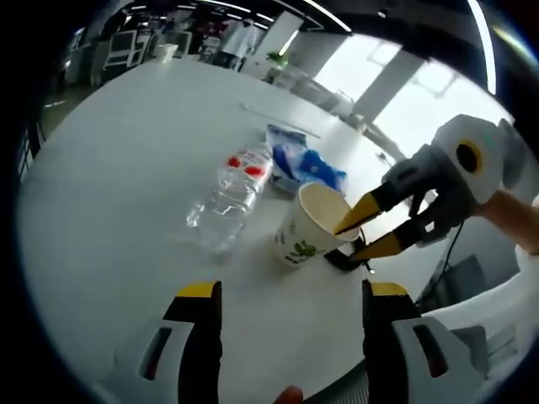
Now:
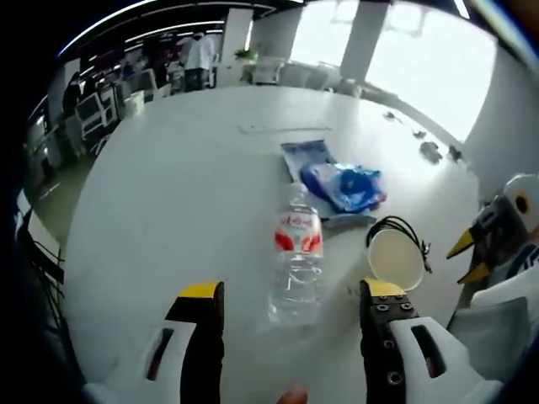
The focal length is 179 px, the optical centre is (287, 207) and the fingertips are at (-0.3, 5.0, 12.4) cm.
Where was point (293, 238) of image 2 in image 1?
[241, 162]
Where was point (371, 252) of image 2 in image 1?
[303, 190]
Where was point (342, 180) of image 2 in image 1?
[306, 158]
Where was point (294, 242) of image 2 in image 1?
[241, 164]
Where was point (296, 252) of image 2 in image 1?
[239, 170]
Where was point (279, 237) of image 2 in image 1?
[230, 159]
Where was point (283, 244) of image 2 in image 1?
[230, 163]
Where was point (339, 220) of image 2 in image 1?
[290, 186]
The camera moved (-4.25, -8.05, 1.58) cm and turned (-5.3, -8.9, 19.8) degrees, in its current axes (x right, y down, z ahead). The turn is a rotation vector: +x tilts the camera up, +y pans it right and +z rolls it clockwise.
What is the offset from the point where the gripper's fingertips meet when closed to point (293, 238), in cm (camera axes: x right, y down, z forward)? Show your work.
Same point in image 1: (241, 162)
Lens distortion: small
Corrected for the turn = (241, 162) rotated by (5.3, 8.9, -19.8) degrees = (253, 160)
Shift in y = 160 - 238 = -78 px
Pixels from centre = 160 - 207 = -47 px
Depth = (focal length × move down - pixels from centre × move ahead) / shift = (179 × (-8.05) - (-47) × 1.58) / (-78) = (-1440.95 - (-74.26)) / (-78) = -1366.69 / (-78) = 17.5 cm
Right of the camera = (x - centre x) × depth / focal length = (293 - 287) × 17.5 / 179 = 0.6 cm
Down from the camera = (y - centre y) × depth / focal length = (238 - 207) × 17.5 / 179 = 3.0 cm
Offset = (right, down, depth) - fingertips = (0.6, 3.0, 17.5) - (-0.3, 5.0, 12.4) = (0.9, -2.0, 5.1) cm
Would the fingertips close on that exact spot? no
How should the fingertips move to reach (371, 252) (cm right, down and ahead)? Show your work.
Same point in image 1: (303, 190)
Lens distortion: small
Corrected for the turn = (303, 190) rotated by (5.3, 8.9, -19.8) degrees = (322, 163)
Shift in y = 163 - 252 = -89 px
Pixels from centre = 163 - 207 = -44 px
Depth = (focal length × move down - pixels from centre × move ahead) / shift = (179 × (-8.05) - (-44) × 1.58) / (-89) = (-1440.95 - (-69.52)) / (-89) = -1371.43 / (-89) = 15.4 cm
Right of the camera ≈ 8.1 cm
Down from the camera ≈ 4.2 cm
Offset = (right, down, depth) - fingertips = (8.1, 4.2, 15.4) - (-0.3, 5.0, 12.4) = (8.4, -0.8, 3.0) cm
Would the fingertips close on that exact spot? no
